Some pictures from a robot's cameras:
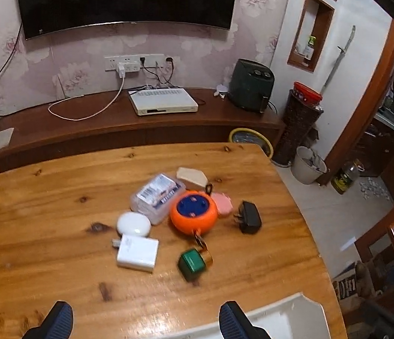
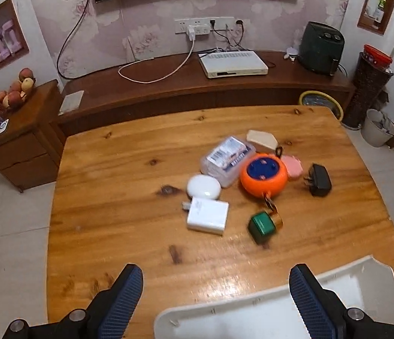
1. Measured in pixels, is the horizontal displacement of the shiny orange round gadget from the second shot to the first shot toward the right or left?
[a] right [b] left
[b] left
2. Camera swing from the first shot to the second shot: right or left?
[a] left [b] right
[a] left
